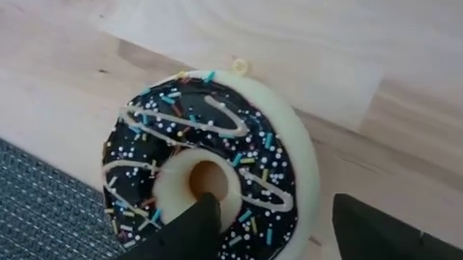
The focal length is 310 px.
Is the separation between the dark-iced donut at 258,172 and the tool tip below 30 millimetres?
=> Yes.
